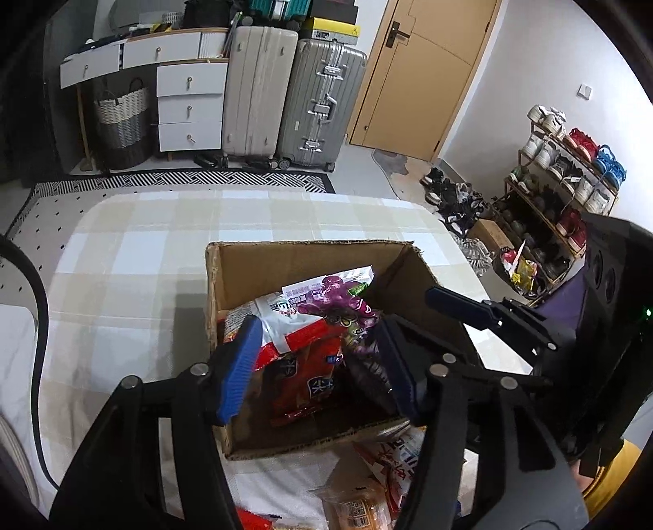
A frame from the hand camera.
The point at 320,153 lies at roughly 65.5 inches from the camera.
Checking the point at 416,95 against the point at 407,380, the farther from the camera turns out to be the point at 416,95.
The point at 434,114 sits 88.1 inches from the camera.
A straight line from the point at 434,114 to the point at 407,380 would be 117.3 inches long.
